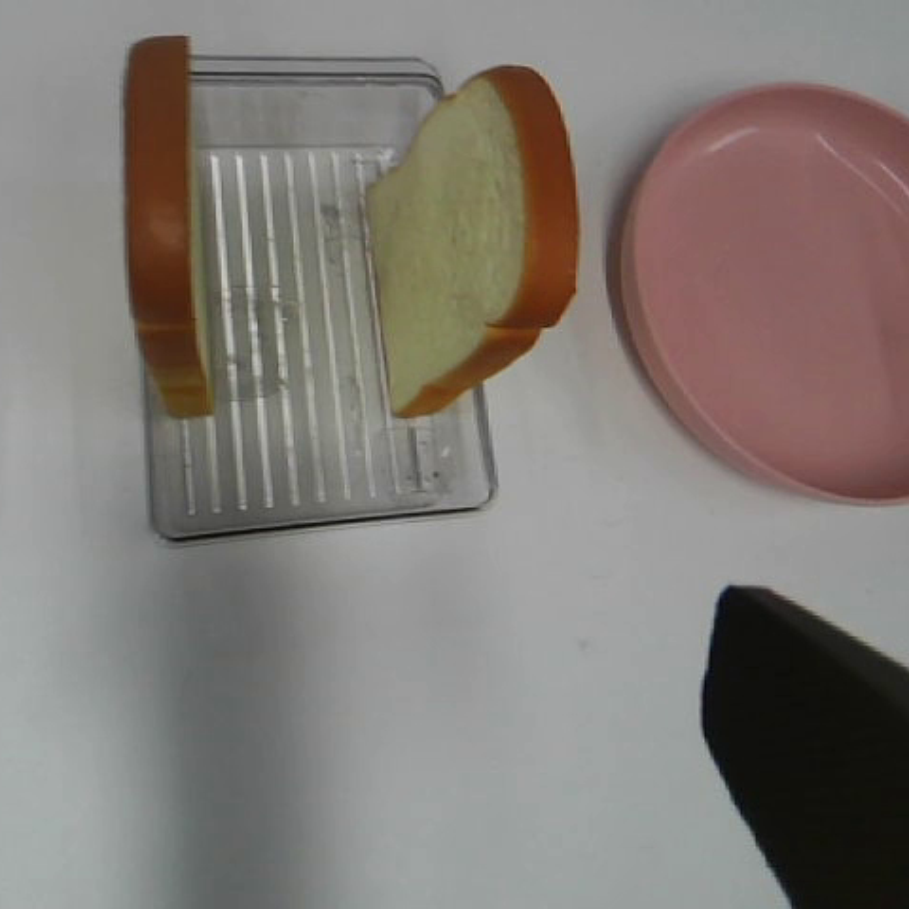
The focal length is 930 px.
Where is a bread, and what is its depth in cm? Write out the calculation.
Location: (476, 216)
Edges: (457, 93), (493, 373)
Apparent size = √((493 - 457)² + (373 - 93)²) = 282 px
Actual size ≈ 10.0 cm
Depth = focal length · actual size / apparent size = 930 · 10.0 / 282 = 33.0 cm
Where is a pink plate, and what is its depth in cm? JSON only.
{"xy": [783, 245], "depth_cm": 46.8}
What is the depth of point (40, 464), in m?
0.380
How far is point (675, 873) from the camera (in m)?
0.392
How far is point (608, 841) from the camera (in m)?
0.389
